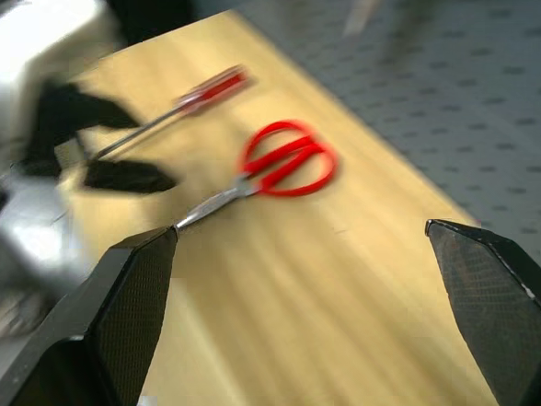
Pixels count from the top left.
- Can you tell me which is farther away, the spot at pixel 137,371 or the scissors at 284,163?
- The scissors at 284,163
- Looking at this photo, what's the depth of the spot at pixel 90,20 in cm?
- 18.0cm
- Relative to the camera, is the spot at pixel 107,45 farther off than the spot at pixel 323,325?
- No
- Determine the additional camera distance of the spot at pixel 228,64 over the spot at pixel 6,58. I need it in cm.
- 26.7cm
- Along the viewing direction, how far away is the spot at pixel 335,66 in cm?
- 37.5cm
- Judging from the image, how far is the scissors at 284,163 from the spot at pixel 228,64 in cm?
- 17.4cm
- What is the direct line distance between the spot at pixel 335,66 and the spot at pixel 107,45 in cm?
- 24.5cm
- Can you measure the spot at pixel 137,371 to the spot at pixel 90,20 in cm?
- 17.6cm
